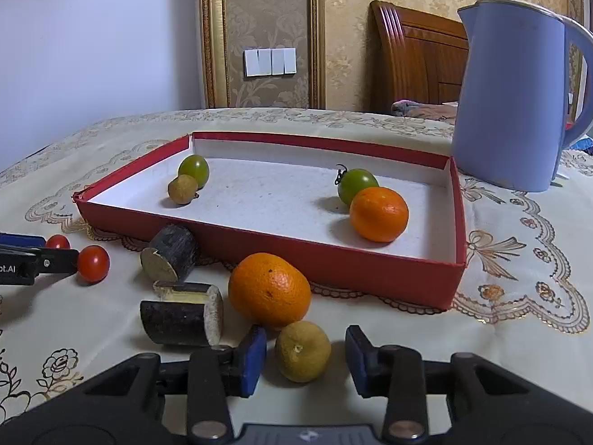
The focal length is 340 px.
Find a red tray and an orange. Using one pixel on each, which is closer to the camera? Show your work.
Red tray: pixel (268, 197), depth ≈ 30.4 cm
Orange: pixel (266, 288), depth ≈ 15.4 cm
Comparison: 15.4 < 30.4
Closer to the camera: orange
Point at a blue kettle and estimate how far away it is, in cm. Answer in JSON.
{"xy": [510, 138], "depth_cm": 31.8}
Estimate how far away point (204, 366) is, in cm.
8.4
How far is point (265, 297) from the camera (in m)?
0.154
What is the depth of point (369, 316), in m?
0.185
